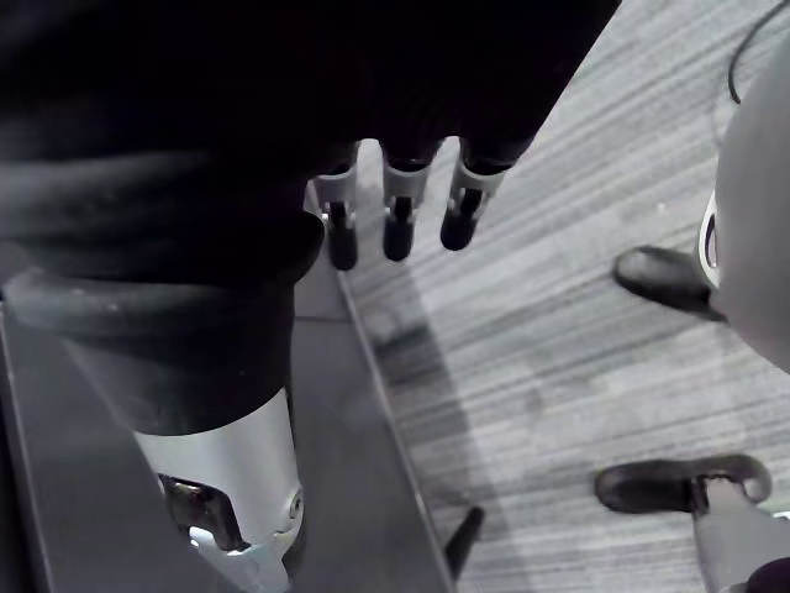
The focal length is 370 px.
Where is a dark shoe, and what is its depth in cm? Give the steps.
Pixel: (662, 277)
Edges: (665, 304), (682, 253)
Span in the image = sqrt((682 - 665)**2 + (304 - 253)**2) = 54 px
True span ~ 6.6 cm
Distance from the camera = focal length * true span / span in the image = 370 * 6.6 / 54 = 45.2 cm
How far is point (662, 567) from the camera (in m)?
0.495
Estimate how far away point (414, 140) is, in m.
0.071
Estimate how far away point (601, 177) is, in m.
0.525
